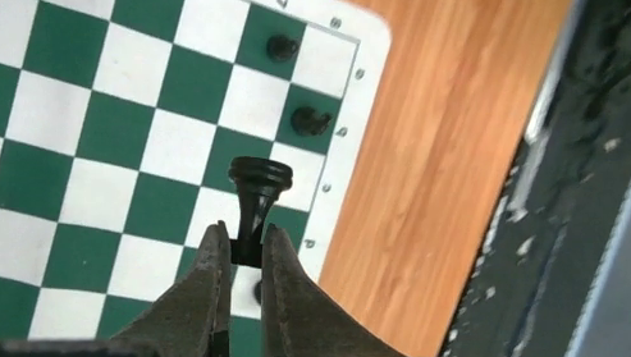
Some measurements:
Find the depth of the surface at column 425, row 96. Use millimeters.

379 millimeters

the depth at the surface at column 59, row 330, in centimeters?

30.0 centimeters

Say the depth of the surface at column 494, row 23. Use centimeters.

39.2 centimeters

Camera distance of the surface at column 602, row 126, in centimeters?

44.5 centimeters

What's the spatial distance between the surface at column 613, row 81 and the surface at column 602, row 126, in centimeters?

3.4 centimeters

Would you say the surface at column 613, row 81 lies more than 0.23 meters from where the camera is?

yes

